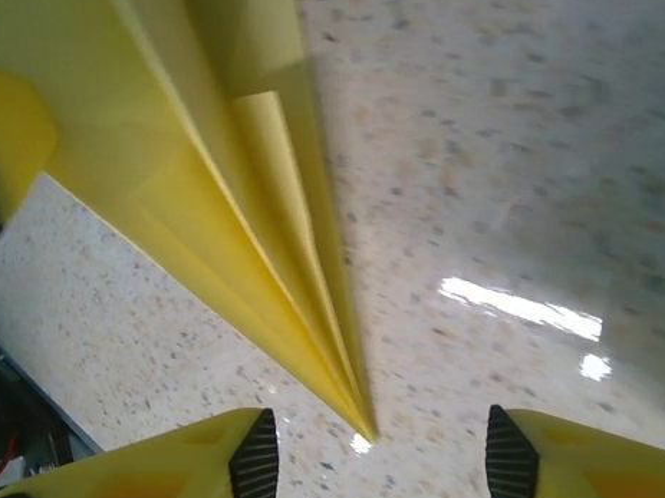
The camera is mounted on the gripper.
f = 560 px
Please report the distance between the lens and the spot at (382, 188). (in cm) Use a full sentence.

Measured from the camera, the spot at (382, 188) is 13.0 cm away.

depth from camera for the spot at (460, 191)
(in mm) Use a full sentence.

The camera sees the spot at (460, 191) at a depth of 115 mm.

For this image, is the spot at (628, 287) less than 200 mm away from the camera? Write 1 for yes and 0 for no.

1

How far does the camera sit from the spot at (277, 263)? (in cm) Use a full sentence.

Relative to the camera, the spot at (277, 263) sits at a depth of 14.5 cm.

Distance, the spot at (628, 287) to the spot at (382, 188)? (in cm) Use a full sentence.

The 3D distance between the spot at (628, 287) and the spot at (382, 188) comes to 5.7 cm.

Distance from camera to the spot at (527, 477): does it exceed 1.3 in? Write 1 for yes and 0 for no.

1

